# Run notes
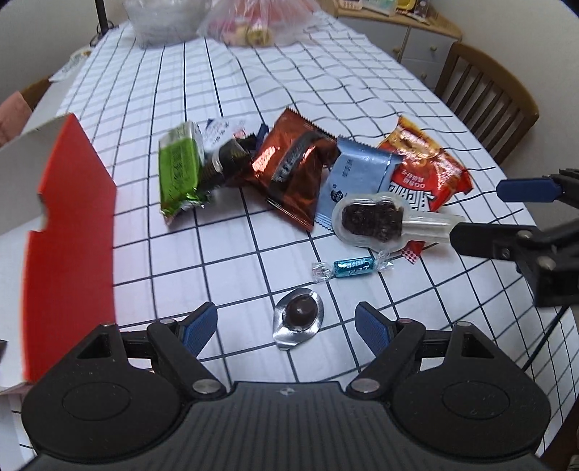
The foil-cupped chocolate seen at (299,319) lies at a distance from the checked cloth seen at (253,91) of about 0.30 m.
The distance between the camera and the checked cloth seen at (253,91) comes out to 0.33 m.
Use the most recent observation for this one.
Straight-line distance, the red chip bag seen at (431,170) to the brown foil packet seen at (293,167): 0.12 m.
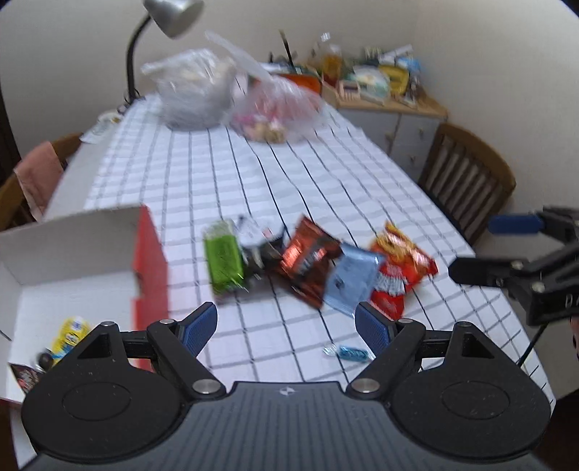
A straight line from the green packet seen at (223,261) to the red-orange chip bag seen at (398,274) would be 0.21 m long.
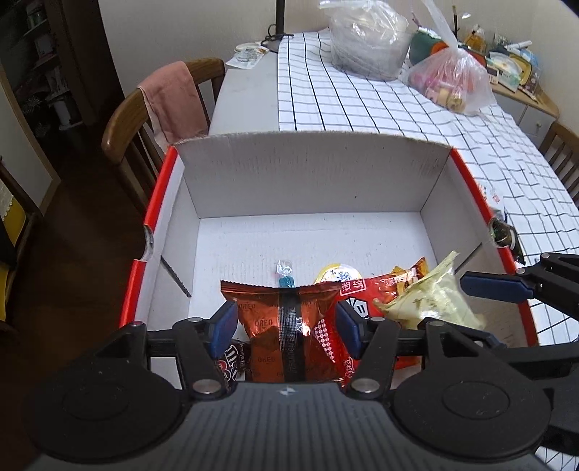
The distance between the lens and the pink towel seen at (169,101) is 0.54 m.
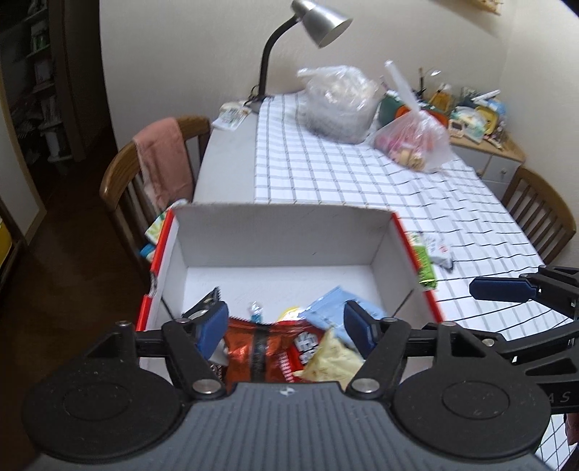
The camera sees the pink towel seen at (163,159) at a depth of 0.65 m.
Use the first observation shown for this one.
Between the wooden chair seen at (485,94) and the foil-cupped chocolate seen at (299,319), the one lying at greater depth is the wooden chair.
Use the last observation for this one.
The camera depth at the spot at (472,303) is 0.35 m.
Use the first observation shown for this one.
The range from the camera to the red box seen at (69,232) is 0.14 m.
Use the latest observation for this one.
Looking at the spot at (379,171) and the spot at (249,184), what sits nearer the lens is the spot at (249,184).
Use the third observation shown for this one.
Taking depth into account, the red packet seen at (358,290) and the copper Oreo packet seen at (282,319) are 0.07 m apart.
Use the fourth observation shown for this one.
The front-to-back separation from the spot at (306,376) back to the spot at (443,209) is 0.31 m.
